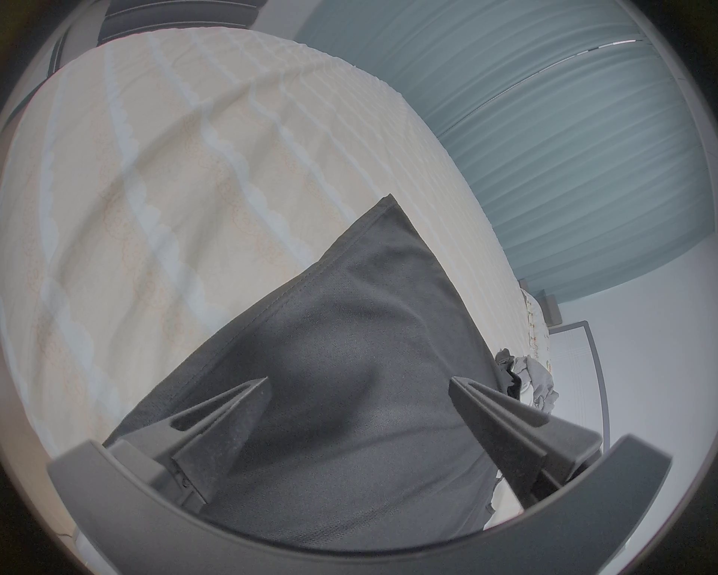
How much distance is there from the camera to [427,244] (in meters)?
0.28

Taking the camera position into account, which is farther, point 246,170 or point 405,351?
point 405,351

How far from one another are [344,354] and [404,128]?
637 millimetres

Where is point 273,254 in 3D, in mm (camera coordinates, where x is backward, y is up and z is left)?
(-130, 23, 60)

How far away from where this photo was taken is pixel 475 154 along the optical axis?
1.04m

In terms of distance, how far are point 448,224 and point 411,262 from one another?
0.24 metres

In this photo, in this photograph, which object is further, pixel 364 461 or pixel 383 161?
pixel 383 161

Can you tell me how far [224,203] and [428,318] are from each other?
0.22 metres

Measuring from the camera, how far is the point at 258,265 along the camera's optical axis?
12.1 centimetres

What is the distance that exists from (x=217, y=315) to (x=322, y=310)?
0.07 meters

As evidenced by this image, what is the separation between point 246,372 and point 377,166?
29.9cm

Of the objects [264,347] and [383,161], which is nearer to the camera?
[264,347]

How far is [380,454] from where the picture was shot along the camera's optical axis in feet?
0.41

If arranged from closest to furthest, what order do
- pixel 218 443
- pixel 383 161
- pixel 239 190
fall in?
pixel 218 443, pixel 239 190, pixel 383 161

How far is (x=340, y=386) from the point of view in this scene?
0.13 metres

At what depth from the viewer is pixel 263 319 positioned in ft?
0.37

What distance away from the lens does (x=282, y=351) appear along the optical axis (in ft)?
0.37

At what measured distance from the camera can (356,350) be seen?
14.8 centimetres

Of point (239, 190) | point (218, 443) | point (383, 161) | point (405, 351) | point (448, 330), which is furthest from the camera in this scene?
point (383, 161)

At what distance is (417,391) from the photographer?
0.17m

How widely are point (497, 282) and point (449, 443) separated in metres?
0.60

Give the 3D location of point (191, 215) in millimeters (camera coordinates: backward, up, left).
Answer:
(-94, 45, 105)

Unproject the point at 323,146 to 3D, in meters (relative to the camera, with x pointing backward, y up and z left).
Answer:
(-0.197, 0.166, 0.042)
